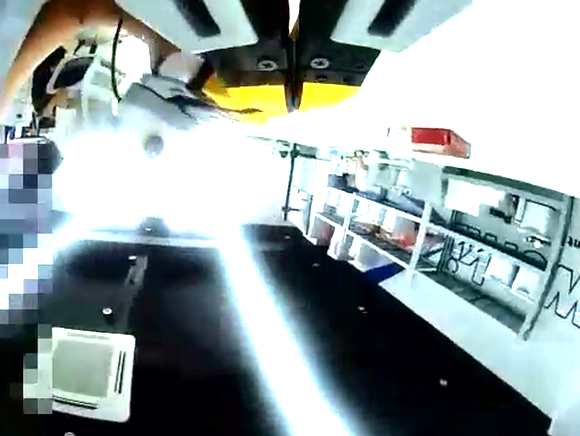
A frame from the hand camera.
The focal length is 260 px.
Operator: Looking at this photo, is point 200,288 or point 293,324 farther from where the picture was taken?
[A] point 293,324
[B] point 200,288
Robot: [B]
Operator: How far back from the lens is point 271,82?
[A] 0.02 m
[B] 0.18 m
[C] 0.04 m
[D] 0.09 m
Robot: [D]
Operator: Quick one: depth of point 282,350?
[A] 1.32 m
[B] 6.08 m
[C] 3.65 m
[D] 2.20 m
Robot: [D]
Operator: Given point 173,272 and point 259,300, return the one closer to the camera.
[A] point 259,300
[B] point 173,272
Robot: [A]
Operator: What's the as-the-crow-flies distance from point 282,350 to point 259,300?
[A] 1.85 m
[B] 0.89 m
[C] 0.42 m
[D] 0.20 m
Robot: [B]
